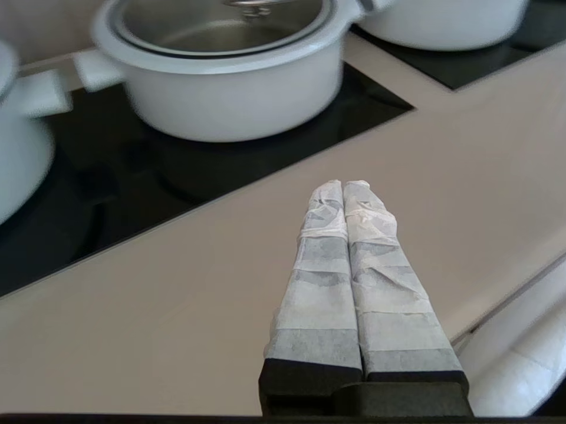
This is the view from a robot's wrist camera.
closer to viewer the surface at (260, 106) vs the surface at (228, 32): surface at (260, 106)
camera-to-surface at (467, 270) distance (mm): 371
the surface at (144, 188) range from camera (mm): 467
farther one between the surface at (557, 387) and the surface at (381, 148): surface at (381, 148)
